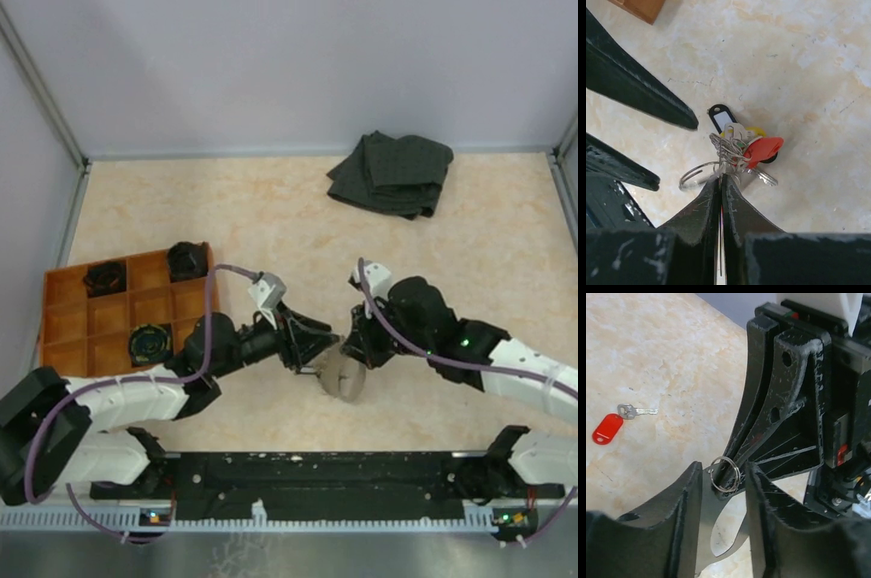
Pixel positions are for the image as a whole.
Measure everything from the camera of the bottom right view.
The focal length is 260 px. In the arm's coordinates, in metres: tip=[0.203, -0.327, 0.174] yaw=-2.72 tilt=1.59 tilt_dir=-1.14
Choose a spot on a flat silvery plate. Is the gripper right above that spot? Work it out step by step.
Flat silvery plate: at (723, 530)
Where the gripper would land: (659, 549)
Offset right in the picture ≈ 0.072 m
Offset up in the picture ≈ 0.033 m
Picture right, in the arm's axes = (cos(yaw), sin(yaw)) = (cos(-2.72), sin(-2.72)) = (-0.912, -0.409)
Picture up, in the arm's axes = (-sin(yaw), cos(yaw)) = (0.409, -0.912)
Move = offset right · picture right + offset up · picture up = 0.072 · (-0.912, -0.409) + 0.033 · (0.409, -0.912) = (-0.052, -0.060) m
New position = tip + move = (0.203, -0.327) + (-0.052, -0.060) = (0.151, -0.387) m
Length of the move = √((-0.052)² + (-0.060)²) = 0.079 m
Lined up (within 0.02 m)? 0.079 ≥ 0.02, so no
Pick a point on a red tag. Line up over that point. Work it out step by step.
Red tag: at (608, 428)
Where the gripper would land: (659, 549)
Offset right in the picture ≈ -0.086 m
Offset up in the picture ≈ 0.125 m
Picture right, in the arm's axes = (cos(yaw), sin(yaw)) = (cos(-2.72), sin(-2.72)) = (-0.912, -0.409)
Picture up, in the arm's axes = (-sin(yaw), cos(yaw)) = (0.409, -0.912)
Move = offset right · picture right + offset up · picture up = -0.086 · (-0.912, -0.409) + 0.125 · (0.409, -0.912) = (0.130, -0.079) m
New position = tip + move = (0.203, -0.327) + (0.130, -0.079) = (0.333, -0.406) m
Length of the move = √(0.130² + (-0.079)²) = 0.152 m
Lined up before the move (within 0.02 m)? 0.152 ≥ 0.02, so no
